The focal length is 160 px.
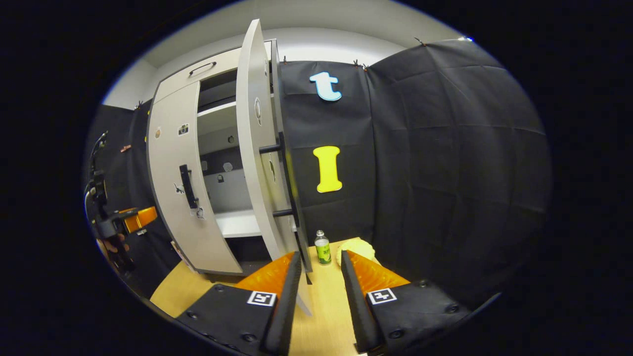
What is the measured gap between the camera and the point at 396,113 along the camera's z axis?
2.206 feet

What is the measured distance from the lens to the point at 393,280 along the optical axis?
7.2 cm

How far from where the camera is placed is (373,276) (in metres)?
0.080

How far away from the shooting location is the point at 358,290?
6.5 centimetres

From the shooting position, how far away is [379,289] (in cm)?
6.5
